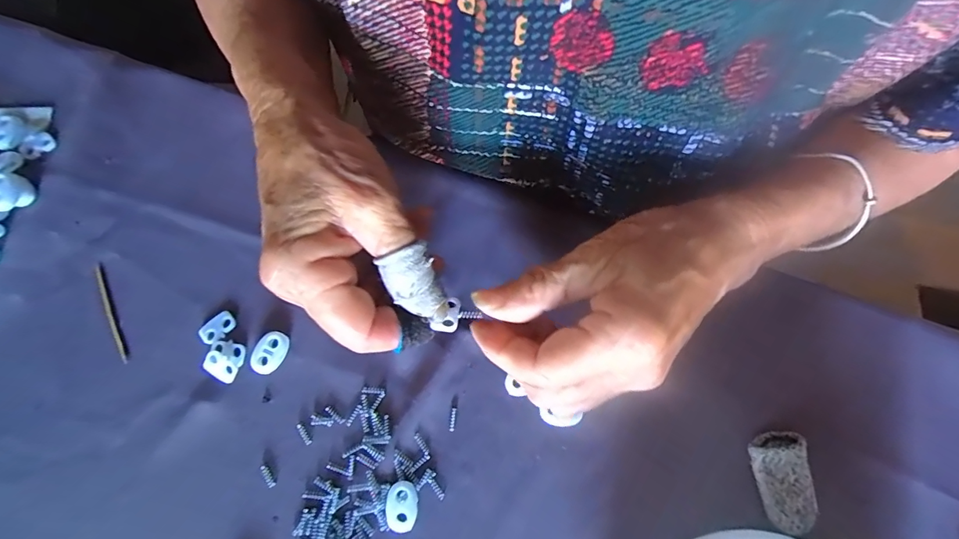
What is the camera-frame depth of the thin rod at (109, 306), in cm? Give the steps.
Edges: (96, 264), (125, 363)
Physical span parallel to the image plane ≈ 5.6 cm
Apparent span = √((125 - 96)² + (363 - 264)²) = 103 px
Focal length ≈ 430 px
Depth = focal length × physical span / apparent span = 430 × 5.6 / 103 = 23.4 cm
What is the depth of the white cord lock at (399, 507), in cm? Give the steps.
Edges: (402, 480), (400, 533)
Physical span parallel to the image plane ≈ 2.6 cm
Apparent span = √((402 - 400)² + (533 - 480)²) = 53 px
Depth = focal length × physical span / apparent span = 430 × 2.6 / 53 = 21.1 cm
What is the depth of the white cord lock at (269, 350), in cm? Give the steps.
Edges: (283, 333), (256, 372)
Physical span parallel to the image plane ≈ 2.6 cm
Apparent span = √((283 - 256)² + (372 - 333)²) = 47 px
Depth = focal length × physical span / apparent span = 430 × 2.6 / 47 = 23.8 cm
